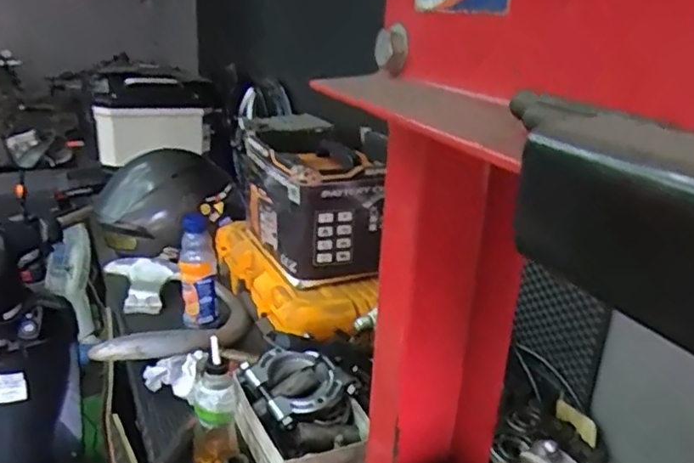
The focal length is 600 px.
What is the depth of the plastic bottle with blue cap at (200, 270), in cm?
110.0
